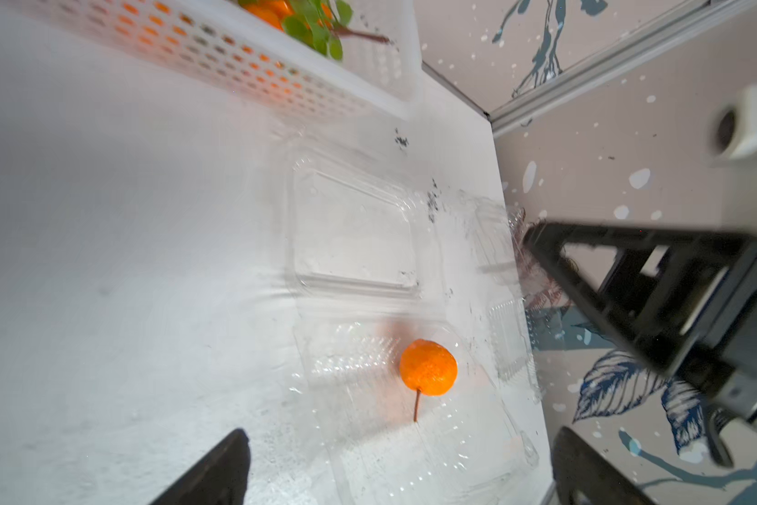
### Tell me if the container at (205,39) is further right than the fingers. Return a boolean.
false

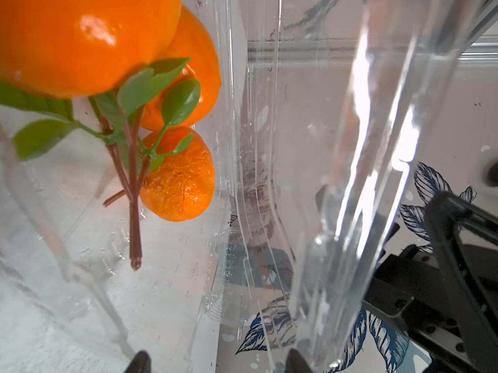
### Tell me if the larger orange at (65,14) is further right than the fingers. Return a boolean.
false

